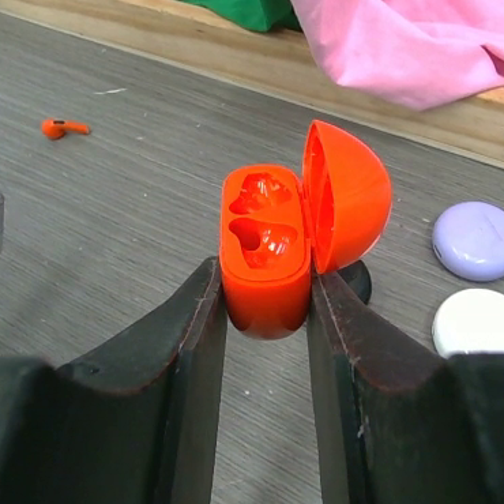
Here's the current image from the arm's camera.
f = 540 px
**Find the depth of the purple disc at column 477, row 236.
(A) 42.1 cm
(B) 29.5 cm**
B

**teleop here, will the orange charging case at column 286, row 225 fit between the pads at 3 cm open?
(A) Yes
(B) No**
B

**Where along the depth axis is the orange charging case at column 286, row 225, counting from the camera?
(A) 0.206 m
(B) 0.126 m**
B

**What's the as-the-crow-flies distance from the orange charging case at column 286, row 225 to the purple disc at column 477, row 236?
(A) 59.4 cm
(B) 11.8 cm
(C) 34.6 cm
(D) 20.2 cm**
D

